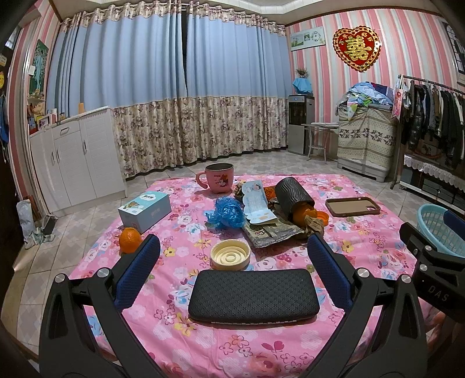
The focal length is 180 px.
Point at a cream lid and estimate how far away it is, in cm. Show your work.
Location: (230, 253)
Endpoints: (210, 254), (250, 254)
Apparent span = 250 - 210 = 40 px
Physical span: about 6.0 cm
Depth = focal length * physical span / apparent span = 180 * 6.0 / 40 = 27.0 cm
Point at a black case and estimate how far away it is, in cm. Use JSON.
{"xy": [254, 294], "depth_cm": 18.0}
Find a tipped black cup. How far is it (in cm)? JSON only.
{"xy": [293, 193], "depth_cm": 33.0}
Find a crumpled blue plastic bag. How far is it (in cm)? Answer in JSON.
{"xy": [225, 211], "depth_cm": 32.0}
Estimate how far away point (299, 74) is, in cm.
256.7
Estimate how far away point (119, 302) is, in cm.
5.2
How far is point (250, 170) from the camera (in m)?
2.155
